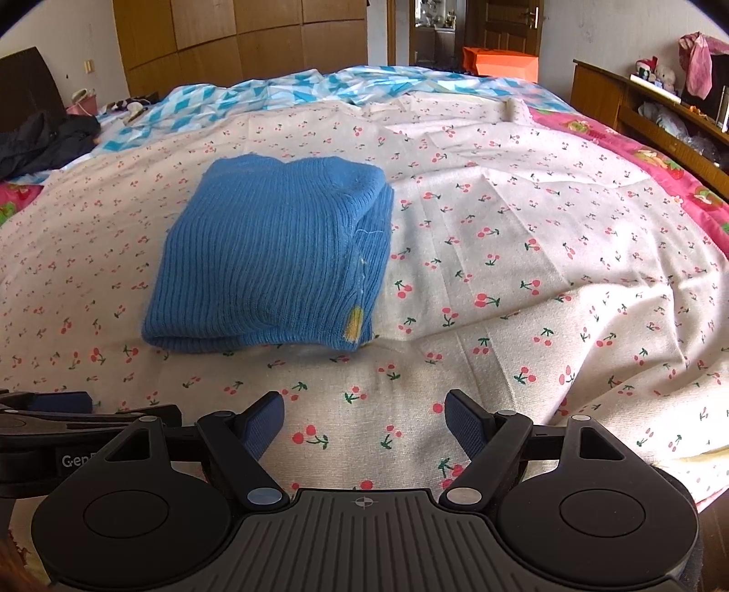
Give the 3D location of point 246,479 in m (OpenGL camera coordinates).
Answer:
(-0.024, -0.033, -0.060)

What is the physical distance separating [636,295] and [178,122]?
927mm

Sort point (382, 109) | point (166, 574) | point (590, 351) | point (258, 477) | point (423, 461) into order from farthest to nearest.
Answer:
1. point (382, 109)
2. point (590, 351)
3. point (423, 461)
4. point (258, 477)
5. point (166, 574)

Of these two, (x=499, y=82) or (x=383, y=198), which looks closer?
(x=383, y=198)

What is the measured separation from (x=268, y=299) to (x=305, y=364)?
0.045m

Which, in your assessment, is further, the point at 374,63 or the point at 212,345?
the point at 374,63

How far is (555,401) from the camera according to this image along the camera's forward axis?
0.166 m

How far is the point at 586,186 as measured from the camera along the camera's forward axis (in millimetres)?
336

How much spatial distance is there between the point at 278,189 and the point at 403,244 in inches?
4.63

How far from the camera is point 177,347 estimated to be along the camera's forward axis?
21.1 cm

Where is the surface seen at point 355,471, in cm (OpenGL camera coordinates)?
(-0.5, -7.9, -16.0)

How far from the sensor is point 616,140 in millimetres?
478

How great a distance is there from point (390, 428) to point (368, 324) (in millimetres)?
68

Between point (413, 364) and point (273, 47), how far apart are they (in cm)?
230.8

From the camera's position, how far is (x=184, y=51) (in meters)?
1.452

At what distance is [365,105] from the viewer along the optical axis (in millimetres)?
583

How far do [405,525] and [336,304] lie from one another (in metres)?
0.154

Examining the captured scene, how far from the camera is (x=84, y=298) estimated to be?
0.243 metres

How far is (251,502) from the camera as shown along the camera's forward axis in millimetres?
53

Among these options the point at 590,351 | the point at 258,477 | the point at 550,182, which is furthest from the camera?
the point at 550,182

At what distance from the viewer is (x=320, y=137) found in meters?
0.446

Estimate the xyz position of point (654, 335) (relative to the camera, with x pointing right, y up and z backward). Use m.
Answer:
(0.225, -0.016, -0.192)

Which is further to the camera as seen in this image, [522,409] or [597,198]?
[597,198]
